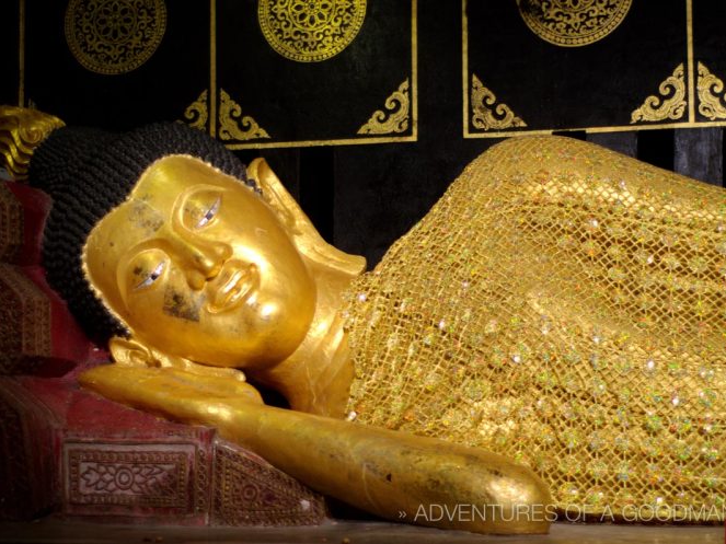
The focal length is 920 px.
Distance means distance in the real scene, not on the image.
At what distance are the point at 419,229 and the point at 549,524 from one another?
3.50ft

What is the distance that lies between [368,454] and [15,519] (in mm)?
964

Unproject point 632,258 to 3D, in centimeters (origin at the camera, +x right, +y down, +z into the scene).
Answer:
(79, -4, 272)

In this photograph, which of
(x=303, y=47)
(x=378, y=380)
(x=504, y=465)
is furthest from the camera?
(x=303, y=47)

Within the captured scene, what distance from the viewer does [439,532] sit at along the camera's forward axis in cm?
222

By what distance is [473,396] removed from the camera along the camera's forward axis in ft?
8.37

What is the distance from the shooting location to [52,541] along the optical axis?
213 cm

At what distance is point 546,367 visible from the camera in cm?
249

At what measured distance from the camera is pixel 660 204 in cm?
274

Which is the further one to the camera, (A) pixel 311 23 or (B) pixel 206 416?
(A) pixel 311 23

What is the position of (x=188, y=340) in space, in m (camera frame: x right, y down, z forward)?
(-0.52, 0.21, 2.73)

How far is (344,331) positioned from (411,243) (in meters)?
0.35

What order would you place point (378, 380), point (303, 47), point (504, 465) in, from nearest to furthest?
point (504, 465)
point (378, 380)
point (303, 47)

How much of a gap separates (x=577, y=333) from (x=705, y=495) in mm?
525

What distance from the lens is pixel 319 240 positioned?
301 cm

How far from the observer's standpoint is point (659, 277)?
105 inches

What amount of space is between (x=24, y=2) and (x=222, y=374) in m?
2.13

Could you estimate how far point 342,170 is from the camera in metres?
3.73

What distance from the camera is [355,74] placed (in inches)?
147

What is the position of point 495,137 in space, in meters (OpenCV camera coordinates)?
(0.52, -0.53, 3.61)

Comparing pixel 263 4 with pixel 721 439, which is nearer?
pixel 721 439

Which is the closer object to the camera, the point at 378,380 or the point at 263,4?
the point at 378,380

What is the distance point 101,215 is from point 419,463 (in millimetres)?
1268
